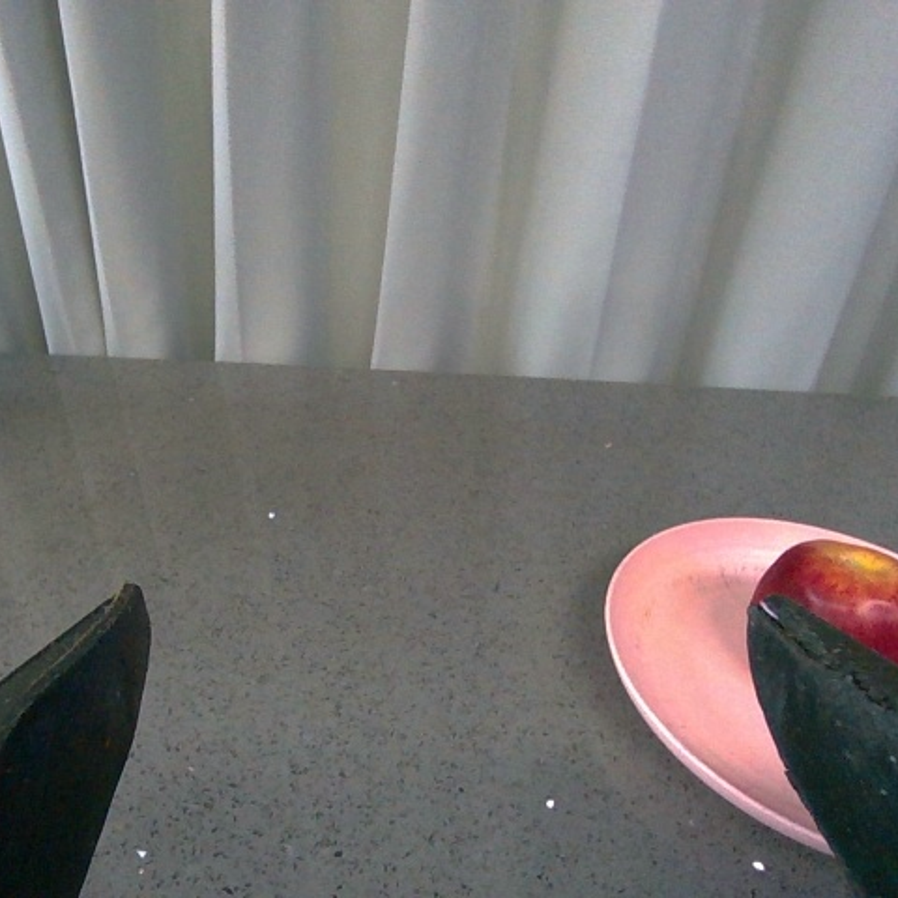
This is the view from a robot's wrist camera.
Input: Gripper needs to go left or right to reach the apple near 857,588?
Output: Right.
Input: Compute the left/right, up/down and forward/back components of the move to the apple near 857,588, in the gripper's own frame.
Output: Right 8.8 inches / down 6.4 inches / forward 7.8 inches.
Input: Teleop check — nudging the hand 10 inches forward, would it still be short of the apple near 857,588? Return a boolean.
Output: False
